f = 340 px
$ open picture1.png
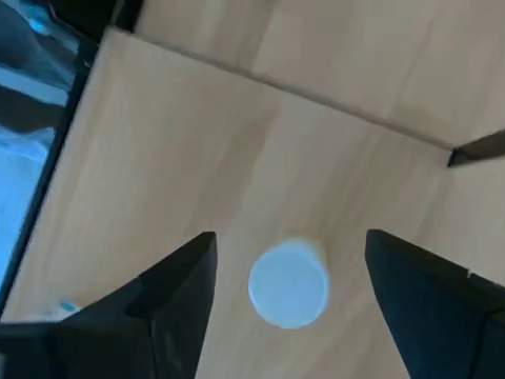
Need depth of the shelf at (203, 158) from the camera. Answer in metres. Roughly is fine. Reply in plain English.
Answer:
About 0.18 m.
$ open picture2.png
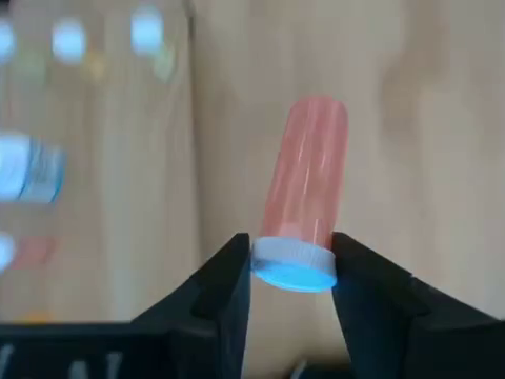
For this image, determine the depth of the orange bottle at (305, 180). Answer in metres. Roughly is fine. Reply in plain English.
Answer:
Somewhere near 0.10 m.
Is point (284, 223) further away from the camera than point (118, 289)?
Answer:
No.
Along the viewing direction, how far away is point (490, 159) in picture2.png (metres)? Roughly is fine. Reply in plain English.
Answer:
It's roughly 0.37 m from the lens.
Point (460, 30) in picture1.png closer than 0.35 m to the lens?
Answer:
Yes.
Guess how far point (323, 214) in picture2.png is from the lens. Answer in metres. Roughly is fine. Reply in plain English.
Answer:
Somewhere near 0.10 m.
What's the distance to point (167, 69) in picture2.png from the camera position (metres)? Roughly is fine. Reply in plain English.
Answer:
It's 0.35 m away.
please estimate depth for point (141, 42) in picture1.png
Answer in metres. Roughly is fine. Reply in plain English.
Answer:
That's 0.19 m.
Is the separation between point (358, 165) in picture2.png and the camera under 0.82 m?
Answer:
Yes.
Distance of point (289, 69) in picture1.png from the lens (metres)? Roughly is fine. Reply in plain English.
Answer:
Roughly 0.21 m from the viewpoint.
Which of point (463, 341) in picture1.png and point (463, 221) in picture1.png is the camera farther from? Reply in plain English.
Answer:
I think point (463, 221) in picture1.png.
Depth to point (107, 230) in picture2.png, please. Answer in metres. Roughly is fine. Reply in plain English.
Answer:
Its depth is about 0.33 m.
